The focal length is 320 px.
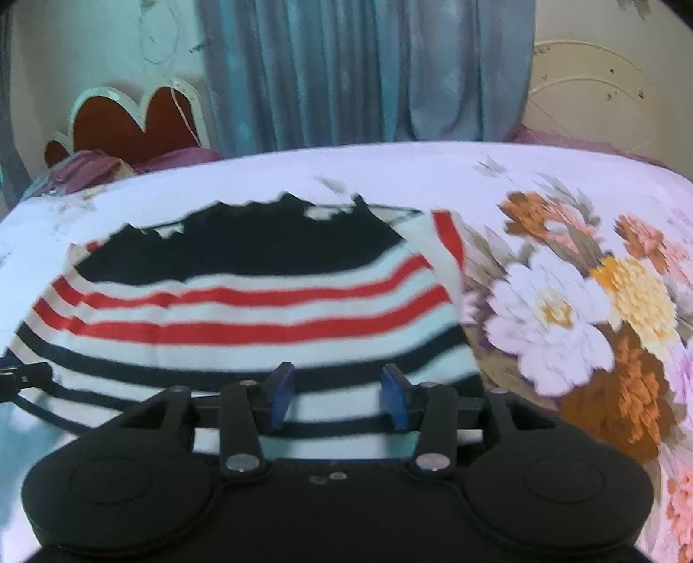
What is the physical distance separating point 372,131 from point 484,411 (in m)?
1.464

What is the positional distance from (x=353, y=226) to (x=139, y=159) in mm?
1748

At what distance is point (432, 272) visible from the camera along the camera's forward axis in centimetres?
21.8

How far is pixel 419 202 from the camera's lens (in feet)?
1.103

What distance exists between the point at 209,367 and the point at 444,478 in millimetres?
176

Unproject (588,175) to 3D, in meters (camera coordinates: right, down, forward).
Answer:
(0.377, -0.184, 0.365)

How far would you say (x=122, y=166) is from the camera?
4.157 ft

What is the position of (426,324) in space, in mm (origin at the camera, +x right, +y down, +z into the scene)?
(51, 18, 193)

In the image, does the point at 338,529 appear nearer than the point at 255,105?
Yes

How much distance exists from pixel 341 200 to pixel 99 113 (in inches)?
73.02

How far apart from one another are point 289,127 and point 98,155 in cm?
100.0

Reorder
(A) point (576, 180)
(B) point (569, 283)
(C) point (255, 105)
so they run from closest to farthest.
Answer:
(B) point (569, 283), (A) point (576, 180), (C) point (255, 105)

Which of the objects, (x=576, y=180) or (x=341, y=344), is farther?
(x=576, y=180)

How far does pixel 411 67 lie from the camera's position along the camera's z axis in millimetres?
1043

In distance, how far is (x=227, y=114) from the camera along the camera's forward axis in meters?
1.289

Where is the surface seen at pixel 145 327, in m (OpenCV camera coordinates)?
(-0.150, 0.024, 0.213)

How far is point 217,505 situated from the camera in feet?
0.144

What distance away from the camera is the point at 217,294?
228 millimetres

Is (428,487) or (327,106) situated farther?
(327,106)

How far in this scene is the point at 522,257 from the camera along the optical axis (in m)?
0.260

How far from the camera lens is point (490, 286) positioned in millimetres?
241

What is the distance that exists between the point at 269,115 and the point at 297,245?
1.329 metres

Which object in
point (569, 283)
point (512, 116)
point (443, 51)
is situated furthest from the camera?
point (512, 116)
